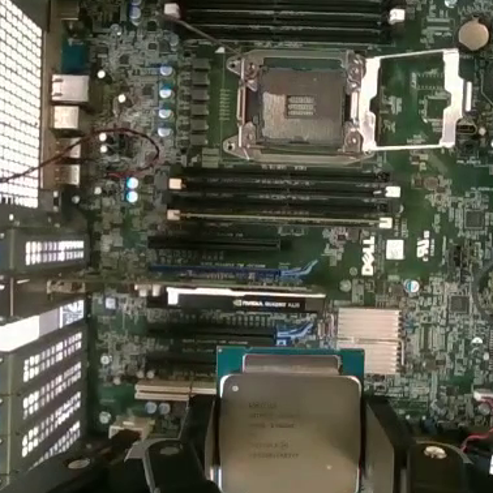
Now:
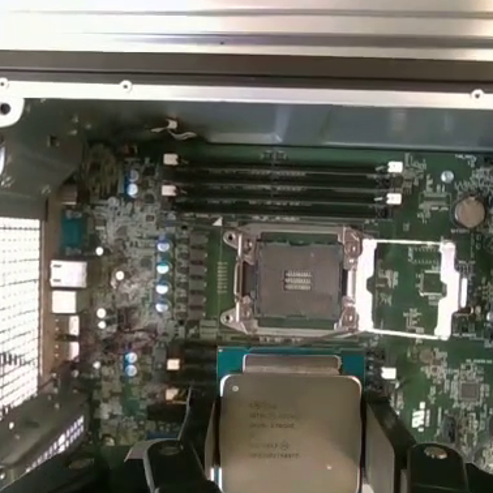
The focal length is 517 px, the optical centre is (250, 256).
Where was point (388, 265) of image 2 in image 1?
[391, 91]
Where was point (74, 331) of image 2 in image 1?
[76, 155]
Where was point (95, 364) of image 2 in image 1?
[96, 191]
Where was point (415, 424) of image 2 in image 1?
[420, 254]
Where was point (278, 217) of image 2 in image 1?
[281, 43]
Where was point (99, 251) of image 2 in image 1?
[101, 74]
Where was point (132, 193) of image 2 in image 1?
[134, 19]
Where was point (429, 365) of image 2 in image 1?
[434, 193]
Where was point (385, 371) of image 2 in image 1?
[388, 188]
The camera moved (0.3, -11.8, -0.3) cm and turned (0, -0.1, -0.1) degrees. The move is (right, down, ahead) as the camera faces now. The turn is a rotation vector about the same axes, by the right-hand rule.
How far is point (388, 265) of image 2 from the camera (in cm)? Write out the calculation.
In image 1: (391, 91)
Lens distortion: small
With the camera's turn undone = (391, 91) rotated by (0, 0.1, 0.1) degrees = (392, 91)
Parallax in y = 91 - 265 = -174 px
Pixels from centre = 91 - 256 = -165 px
Depth = (focal length * move down - pixels from centre * move ahead) / parallax = (517 * (-11.8) - (-165) * (-0.3)) / (-174) = (-6100.6 - 49.5) / (-174) = -6150.1 / (-174) = 35.3 cm
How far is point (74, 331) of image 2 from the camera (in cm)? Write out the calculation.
In image 1: (76, 155)
Lens distortion: small
With the camera's turn undone = (76, 155) rotated by (0, 0.1, 0.1) degrees = (77, 155)
Parallax in y = 155 - 331 = -176 px
Pixels from centre = 155 - 256 = -101 px
Depth = (focal length * move down - pixels from centre * move ahead) / parallax = (517 * (-11.8) - (-101) * (-0.3)) / (-176) = (-6100.6 - 30.3) / (-176) = -6130.9 / (-176) = 34.8 cm
